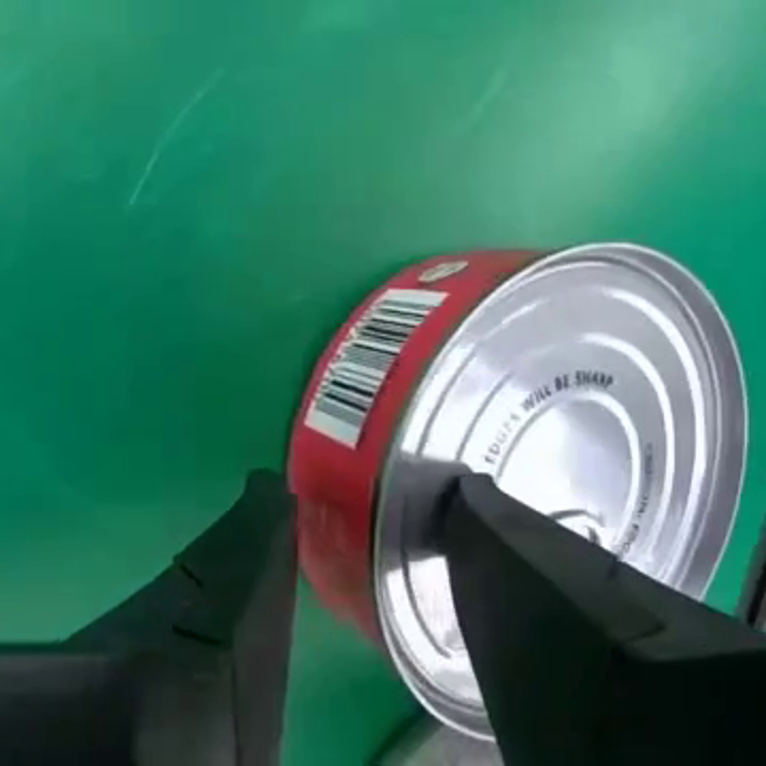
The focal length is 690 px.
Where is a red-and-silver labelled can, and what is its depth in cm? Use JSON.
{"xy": [533, 369], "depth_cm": 10.2}
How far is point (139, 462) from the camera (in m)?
0.11
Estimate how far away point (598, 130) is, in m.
0.15
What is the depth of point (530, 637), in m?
0.07
